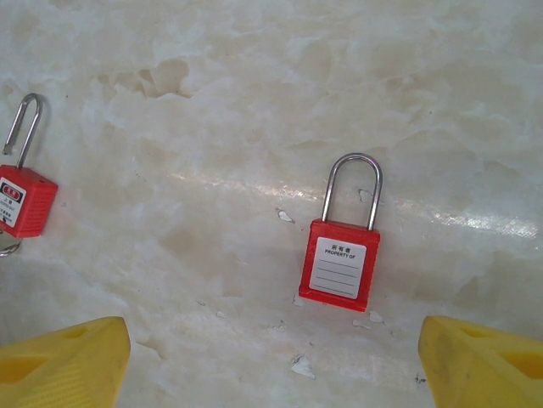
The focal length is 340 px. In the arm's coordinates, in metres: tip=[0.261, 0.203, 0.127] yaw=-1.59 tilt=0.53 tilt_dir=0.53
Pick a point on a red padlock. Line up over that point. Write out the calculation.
Red padlock: at (339, 266)
Where the gripper would land: (323, 269)
Error right in the image ≈ 0.009 m
Error up in the image ≈ 0.002 m
Image right, in the arm's axes = (cos(yaw), sin(yaw)) = (cos(-1.59), sin(-1.59)) = (-0.019, -1.000)
Image up, in the arm's axes = (-sin(yaw), cos(yaw)) = (1.000, -0.019)
Move = error right × image right + error up × image up = 0.009 × (-0.019, -1.000) + 0.002 × (1.000, -0.019) = (0.002, -0.009) m
Goal = tip + move = (0.261, 0.203) + (0.002, -0.009) = (0.263, 0.194) m
Length of the move = √(0.002² + (-0.009)²) = 0.009 m
Lined up to begin with (within 0.02 m)? 0.009 < 0.02, so yes
